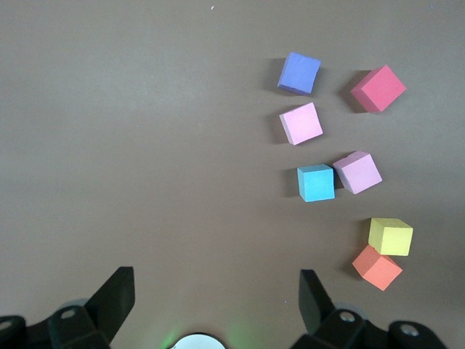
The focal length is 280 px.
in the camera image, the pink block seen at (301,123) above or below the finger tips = above
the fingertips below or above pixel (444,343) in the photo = above
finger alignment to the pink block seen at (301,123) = 5.3 inches right; 5.2 inches up
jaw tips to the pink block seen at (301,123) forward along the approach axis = 15.1 inches
